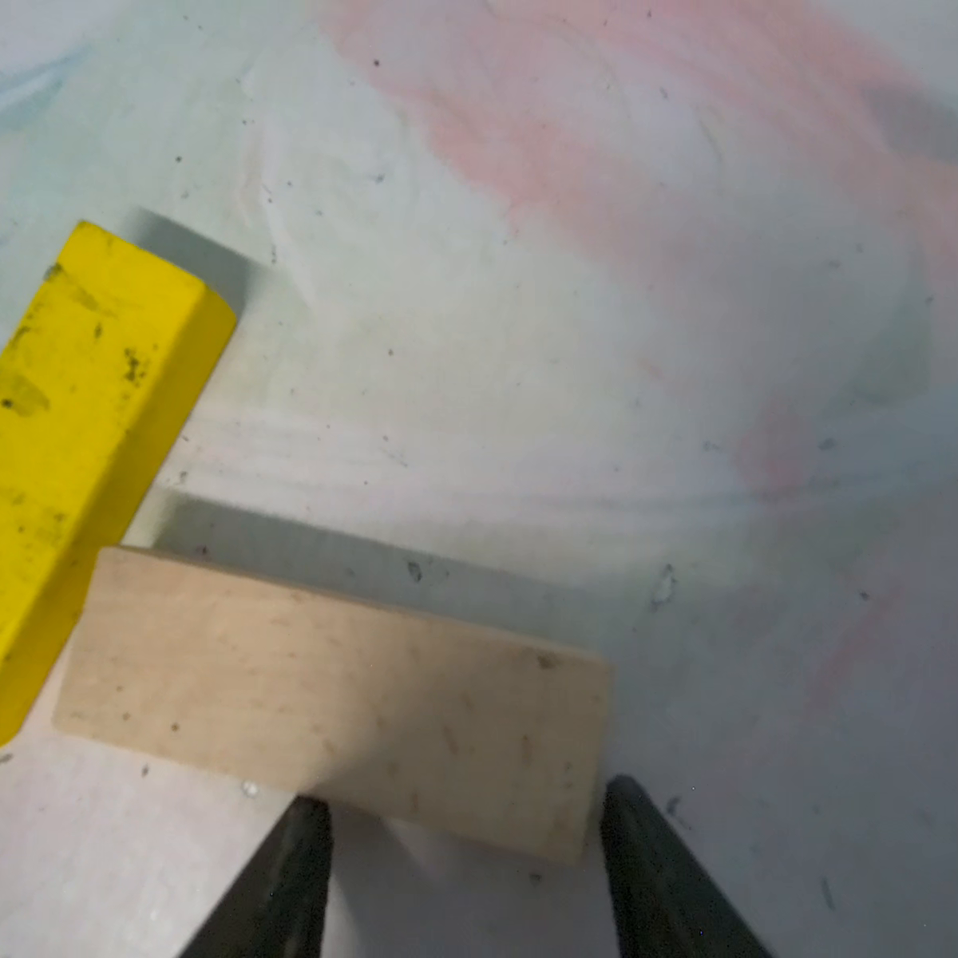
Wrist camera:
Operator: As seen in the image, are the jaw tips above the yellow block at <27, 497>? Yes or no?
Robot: No.
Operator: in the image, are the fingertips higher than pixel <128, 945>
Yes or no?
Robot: Yes.
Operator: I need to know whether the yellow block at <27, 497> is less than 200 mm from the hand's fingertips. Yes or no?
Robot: Yes
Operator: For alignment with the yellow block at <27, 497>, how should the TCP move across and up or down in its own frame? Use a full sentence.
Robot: The alignment correction needed for the yellow block at <27, 497> in the gripper frame is 78 mm to the left and 44 mm up.
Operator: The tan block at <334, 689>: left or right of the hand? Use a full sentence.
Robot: Compared with the jaws, the tan block at <334, 689> is off to the left.
